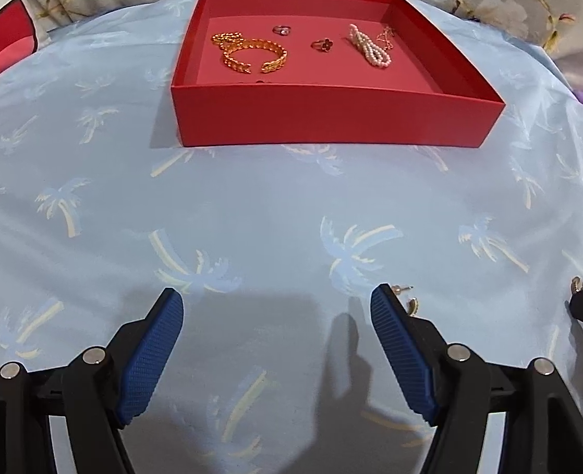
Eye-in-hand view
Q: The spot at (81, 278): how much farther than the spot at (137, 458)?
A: 1.7 inches.
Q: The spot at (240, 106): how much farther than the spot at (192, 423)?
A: 2.9 inches.
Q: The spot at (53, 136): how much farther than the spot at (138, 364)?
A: 4.9 inches.
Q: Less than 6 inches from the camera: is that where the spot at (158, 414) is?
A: Yes.
